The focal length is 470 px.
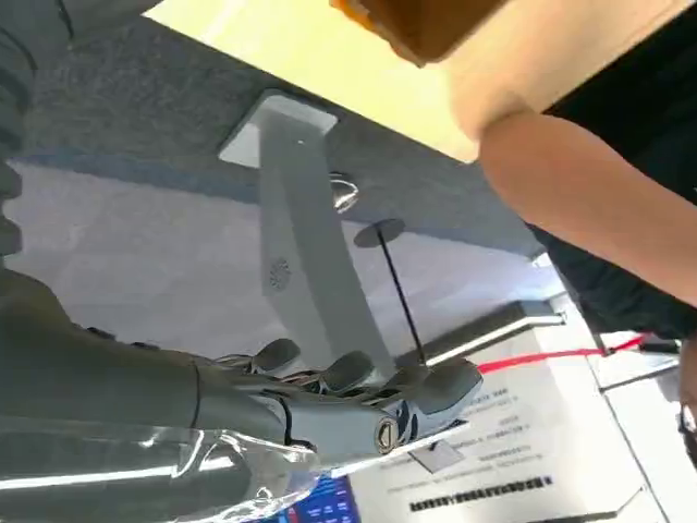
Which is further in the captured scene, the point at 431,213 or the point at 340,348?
the point at 431,213

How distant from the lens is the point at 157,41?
1156mm

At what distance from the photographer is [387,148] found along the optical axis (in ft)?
6.265

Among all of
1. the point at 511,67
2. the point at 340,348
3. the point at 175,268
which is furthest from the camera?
the point at 175,268

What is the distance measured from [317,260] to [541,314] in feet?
16.507

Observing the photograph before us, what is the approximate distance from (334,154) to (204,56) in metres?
0.691

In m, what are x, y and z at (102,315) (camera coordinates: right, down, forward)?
(-1.366, 0.301, 2.571)

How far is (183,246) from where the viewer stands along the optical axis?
2160 millimetres

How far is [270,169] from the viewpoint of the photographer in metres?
1.438

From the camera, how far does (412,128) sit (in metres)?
0.479

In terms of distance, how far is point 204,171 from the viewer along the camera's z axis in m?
1.707

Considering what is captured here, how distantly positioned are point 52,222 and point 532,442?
519.0 centimetres

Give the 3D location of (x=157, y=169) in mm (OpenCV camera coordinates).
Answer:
(-663, -318, 1614)

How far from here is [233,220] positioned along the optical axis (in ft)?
6.889

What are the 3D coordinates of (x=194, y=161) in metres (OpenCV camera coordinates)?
(-0.540, -0.349, 1.637)

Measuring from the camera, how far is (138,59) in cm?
118.6

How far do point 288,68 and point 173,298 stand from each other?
250.6cm

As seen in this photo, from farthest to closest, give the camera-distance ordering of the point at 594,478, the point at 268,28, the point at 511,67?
the point at 594,478 → the point at 511,67 → the point at 268,28

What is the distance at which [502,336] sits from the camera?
5711 mm

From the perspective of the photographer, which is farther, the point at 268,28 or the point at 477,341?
the point at 477,341

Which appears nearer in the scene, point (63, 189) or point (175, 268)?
point (63, 189)

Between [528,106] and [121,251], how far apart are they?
6.308ft
